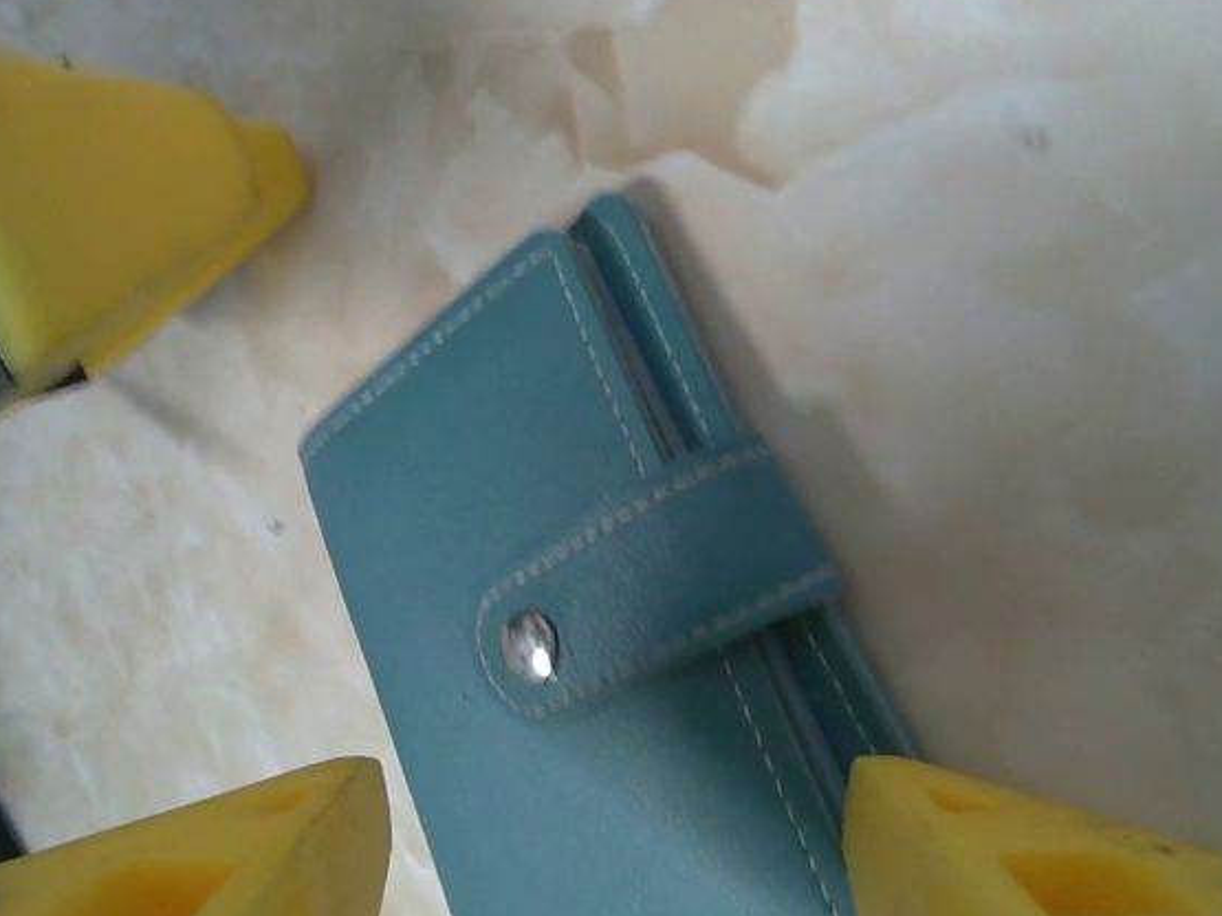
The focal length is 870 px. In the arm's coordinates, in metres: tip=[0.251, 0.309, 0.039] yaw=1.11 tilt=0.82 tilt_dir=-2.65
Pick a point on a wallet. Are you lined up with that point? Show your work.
Wallet: pixel (613, 661)
Going straight down, the gripper lands at: (703, 761)
Offset right in the picture ≈ -0.009 m
Offset up in the picture ≈ 0.012 m
Picture right, in the arm's axes = (cos(yaw), sin(yaw)) = (cos(1.11), sin(1.11)) = (0.445, 0.896)
Picture up, in the arm's axes = (-sin(yaw), cos(yaw)) = (-0.896, 0.445)
Move = offset right × picture right + offset up × picture up = -0.009 × (0.445, 0.896) + 0.012 × (-0.896, 0.445) = (-0.015, -0.003) m
New position = tip + move = (0.251, 0.309) + (-0.015, -0.003) = (0.236, 0.306) m
Distance to move = √((-0.015)² + (-0.003)²) = 0.015 m
Lined up (within 0.02 m)? 0.015 < 0.02, so yes
